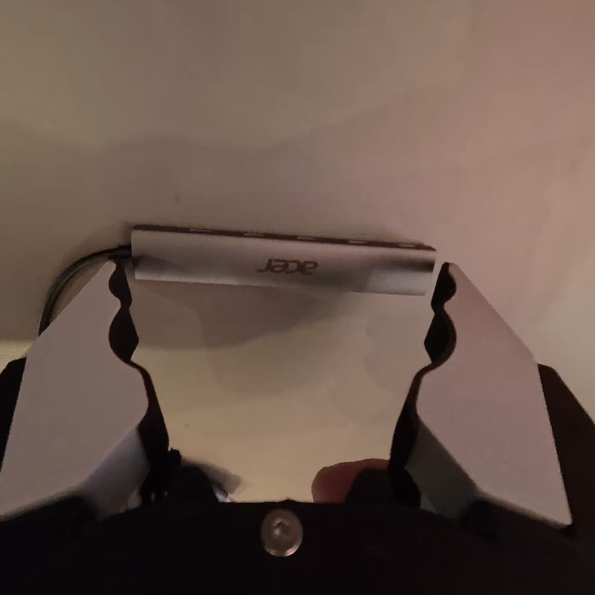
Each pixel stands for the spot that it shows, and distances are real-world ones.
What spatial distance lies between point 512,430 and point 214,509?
0.06 meters

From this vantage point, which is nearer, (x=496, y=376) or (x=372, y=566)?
(x=372, y=566)

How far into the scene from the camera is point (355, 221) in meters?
0.15

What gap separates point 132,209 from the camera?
0.13m

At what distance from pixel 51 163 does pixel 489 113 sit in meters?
0.17

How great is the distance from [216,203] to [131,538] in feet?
0.38

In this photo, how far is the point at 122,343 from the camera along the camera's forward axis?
0.09m

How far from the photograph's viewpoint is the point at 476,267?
0.530 feet

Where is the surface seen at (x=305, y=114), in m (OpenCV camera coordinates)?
(0.003, -0.068, 0.129)

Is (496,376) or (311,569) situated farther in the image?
(496,376)

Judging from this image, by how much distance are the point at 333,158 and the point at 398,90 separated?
0.107 feet

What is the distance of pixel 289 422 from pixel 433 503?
12.0cm

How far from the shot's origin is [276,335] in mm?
163

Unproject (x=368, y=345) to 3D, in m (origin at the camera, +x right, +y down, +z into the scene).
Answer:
(0.033, 0.023, 0.171)

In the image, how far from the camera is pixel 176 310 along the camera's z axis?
153 mm

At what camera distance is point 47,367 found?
3.06 inches

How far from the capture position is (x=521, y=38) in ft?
0.42

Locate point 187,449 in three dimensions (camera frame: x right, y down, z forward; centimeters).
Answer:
(-5.8, 7.9, 18.2)

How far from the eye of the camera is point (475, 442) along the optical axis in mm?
69

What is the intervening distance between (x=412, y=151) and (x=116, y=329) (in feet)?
0.41
